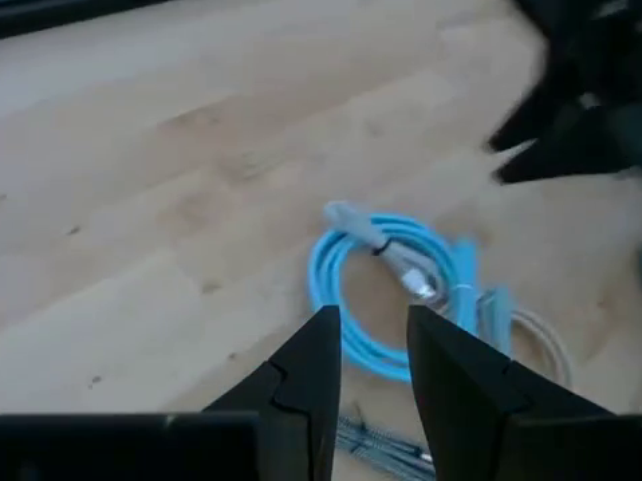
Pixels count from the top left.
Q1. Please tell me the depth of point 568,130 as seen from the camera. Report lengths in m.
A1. 0.25 m

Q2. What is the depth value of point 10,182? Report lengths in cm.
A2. 30 cm

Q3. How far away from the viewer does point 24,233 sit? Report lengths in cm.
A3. 29 cm

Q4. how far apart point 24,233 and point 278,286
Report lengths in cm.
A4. 17 cm

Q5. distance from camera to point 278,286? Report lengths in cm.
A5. 33 cm

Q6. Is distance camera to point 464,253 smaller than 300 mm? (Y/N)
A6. N

